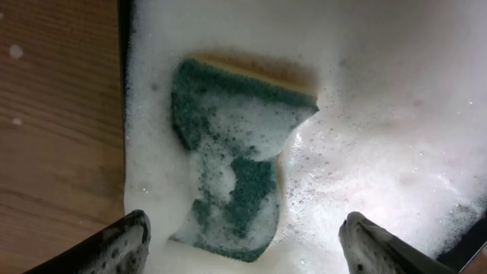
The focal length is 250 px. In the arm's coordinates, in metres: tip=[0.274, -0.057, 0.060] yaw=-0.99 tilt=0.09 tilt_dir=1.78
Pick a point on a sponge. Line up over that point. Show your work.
Sponge: at (237, 167)
Where the gripper would land: (252, 150)
Error right in the picture ≈ -0.010 m
Error up in the picture ≈ -0.012 m
Picture right, in the arm's axes = (cos(yaw), sin(yaw)) = (cos(-0.99), sin(-0.99)) = (0.549, -0.836)
Picture up, in the arm's axes = (-sin(yaw), cos(yaw)) = (0.836, 0.549)
Move = error right × picture right + error up × picture up = -0.010 × (0.549, -0.836) + (-0.012) × (0.836, 0.549) = (-0.016, 0.002) m
Target = tip + move = (0.274, -0.057) + (-0.016, 0.002) = (0.258, -0.055) m
Length of the move = √((-0.016)² + 0.002²) = 0.016 m
Already lined up (within 0.02 m)? 0.016 < 0.02, so yes
